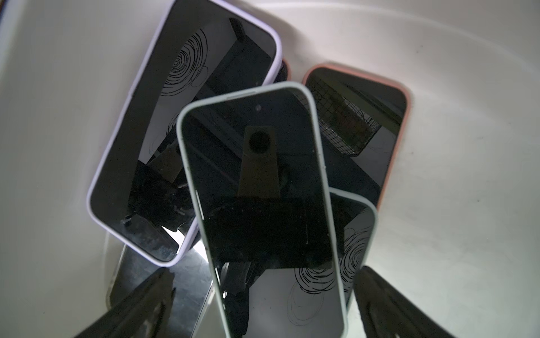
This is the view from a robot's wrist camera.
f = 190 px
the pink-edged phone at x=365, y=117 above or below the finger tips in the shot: Above
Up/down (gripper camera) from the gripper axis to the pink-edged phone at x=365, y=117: Up
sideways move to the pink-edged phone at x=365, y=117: 2.6 inches to the right
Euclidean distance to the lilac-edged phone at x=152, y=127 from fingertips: 4.3 inches
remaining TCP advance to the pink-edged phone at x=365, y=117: 2.5 inches
